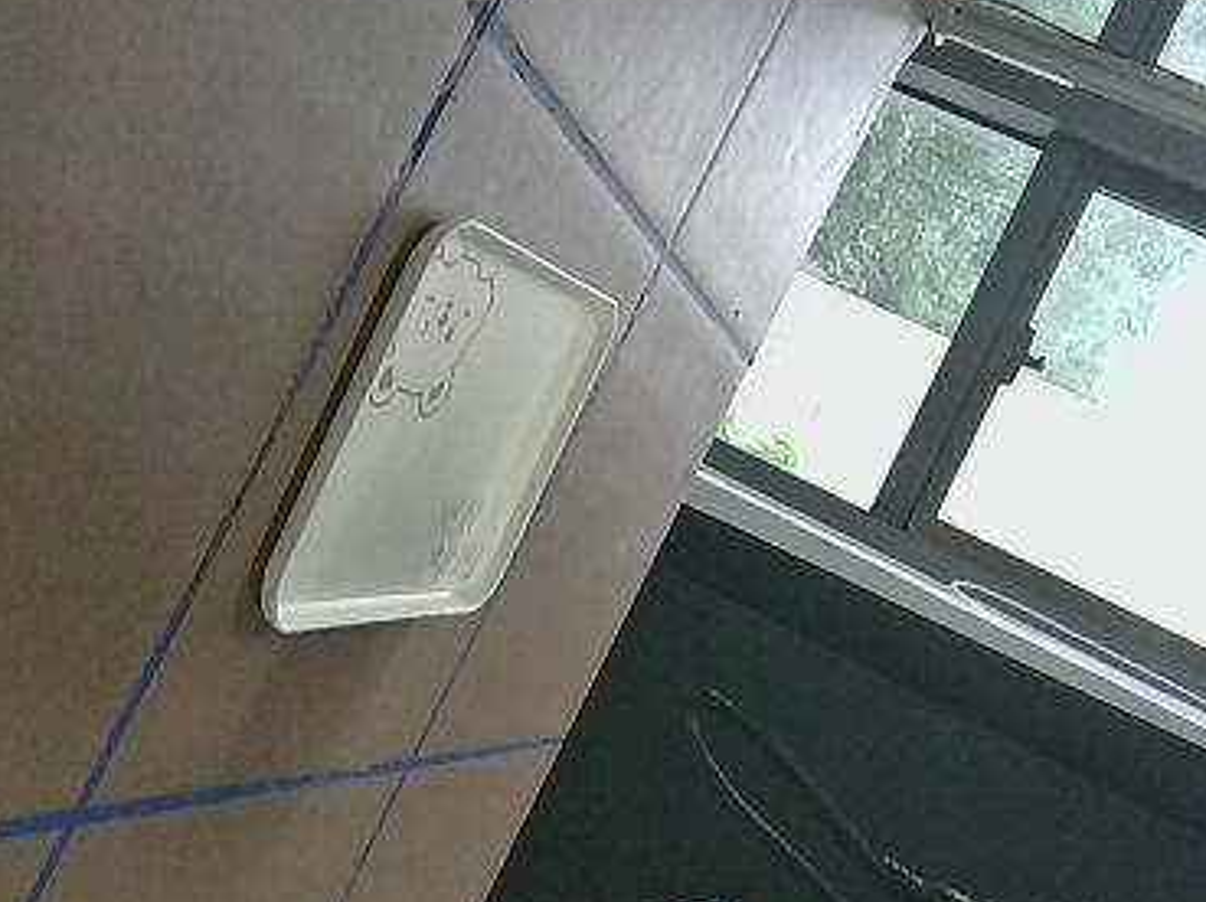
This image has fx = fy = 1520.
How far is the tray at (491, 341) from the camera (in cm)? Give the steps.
Actual span: about 22.5 cm
Edge pixels: (358, 621), (532, 255)
Span in the image = sqrt((532 - 358)^2 + (621 - 255)^2) = 405 px
Distance from the camera = focal length * actual span / span in the image = 1520 * 22.5 / 405 = 84.4 cm
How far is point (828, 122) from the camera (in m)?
1.319
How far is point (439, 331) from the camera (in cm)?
78.4
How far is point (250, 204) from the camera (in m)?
0.583
